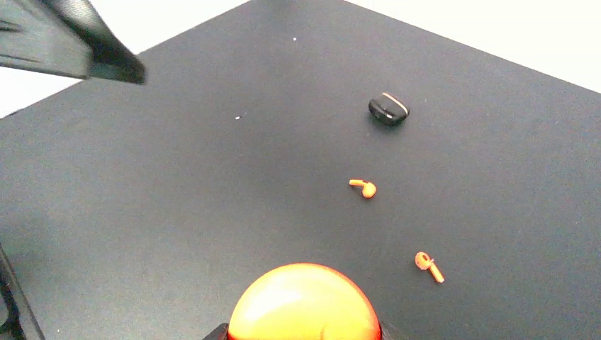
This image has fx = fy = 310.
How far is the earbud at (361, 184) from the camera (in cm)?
36.2
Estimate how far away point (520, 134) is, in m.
0.408
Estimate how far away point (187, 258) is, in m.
0.317
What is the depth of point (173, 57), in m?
0.548
